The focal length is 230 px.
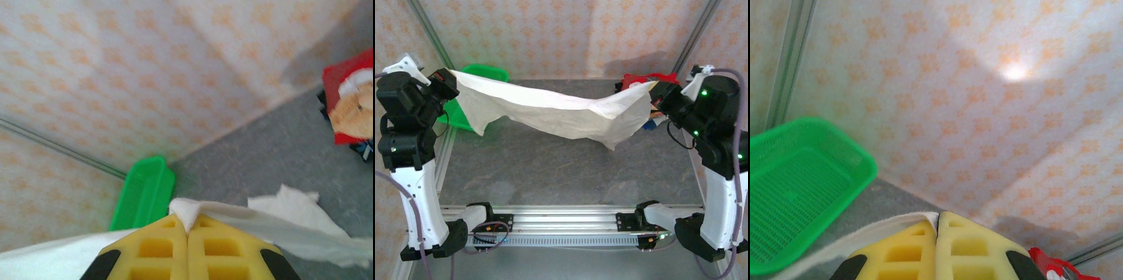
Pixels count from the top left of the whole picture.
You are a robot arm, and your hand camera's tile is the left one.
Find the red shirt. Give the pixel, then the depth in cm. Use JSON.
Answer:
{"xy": [353, 99], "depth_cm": 45.4}

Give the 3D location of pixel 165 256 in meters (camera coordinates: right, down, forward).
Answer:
(-0.008, 0.038, 0.072)

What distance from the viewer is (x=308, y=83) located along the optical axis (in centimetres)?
68.9

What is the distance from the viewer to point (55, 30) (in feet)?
1.888

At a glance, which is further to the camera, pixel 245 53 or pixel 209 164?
pixel 209 164

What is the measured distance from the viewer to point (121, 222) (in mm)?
952

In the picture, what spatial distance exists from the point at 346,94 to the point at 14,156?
3.327ft

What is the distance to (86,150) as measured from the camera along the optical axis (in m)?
0.971

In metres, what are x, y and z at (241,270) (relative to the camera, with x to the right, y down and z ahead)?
(0.013, 0.034, 0.058)

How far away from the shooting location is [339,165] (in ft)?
1.731

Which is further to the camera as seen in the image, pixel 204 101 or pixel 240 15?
pixel 204 101

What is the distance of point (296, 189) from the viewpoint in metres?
0.571

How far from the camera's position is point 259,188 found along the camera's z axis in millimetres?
646

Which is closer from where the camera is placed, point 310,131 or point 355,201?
point 355,201

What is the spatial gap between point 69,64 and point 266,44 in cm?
55.3

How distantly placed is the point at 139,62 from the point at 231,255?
0.645 metres

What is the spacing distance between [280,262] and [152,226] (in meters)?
0.041

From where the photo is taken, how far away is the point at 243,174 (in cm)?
71.1
